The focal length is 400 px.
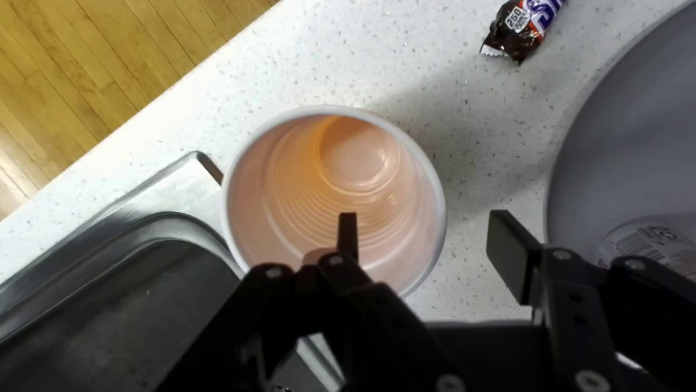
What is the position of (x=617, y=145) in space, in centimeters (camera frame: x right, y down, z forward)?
(16.8, -2.9, 25.1)

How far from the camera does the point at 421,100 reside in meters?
0.257

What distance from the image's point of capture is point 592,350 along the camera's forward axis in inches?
3.01

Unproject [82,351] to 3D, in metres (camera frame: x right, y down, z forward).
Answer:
(-0.354, 0.210, 0.522)

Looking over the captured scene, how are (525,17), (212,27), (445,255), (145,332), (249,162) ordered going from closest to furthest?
(249,162), (525,17), (445,255), (145,332), (212,27)

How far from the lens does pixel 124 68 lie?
45.52 inches

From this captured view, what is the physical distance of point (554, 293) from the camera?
0.311 feet

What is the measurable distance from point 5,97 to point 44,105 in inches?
5.05

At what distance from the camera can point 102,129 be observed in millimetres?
1225

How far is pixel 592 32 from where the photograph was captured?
23.5cm

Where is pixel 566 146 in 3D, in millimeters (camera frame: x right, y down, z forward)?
(131, -28, 243)

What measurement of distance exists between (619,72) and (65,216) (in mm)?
399

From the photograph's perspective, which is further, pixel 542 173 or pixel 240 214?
pixel 542 173

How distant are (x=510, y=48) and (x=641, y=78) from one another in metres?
0.084

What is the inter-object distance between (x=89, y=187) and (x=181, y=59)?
3.128 ft

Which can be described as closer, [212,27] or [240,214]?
[240,214]

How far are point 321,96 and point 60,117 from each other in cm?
131.5

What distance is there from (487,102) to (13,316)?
1.406 ft

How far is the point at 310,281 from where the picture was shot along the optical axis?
12.0cm

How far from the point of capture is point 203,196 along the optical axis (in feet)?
0.961

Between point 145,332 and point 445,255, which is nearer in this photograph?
point 445,255

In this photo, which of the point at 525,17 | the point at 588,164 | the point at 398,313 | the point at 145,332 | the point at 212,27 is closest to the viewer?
the point at 398,313

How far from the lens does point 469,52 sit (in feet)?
0.805
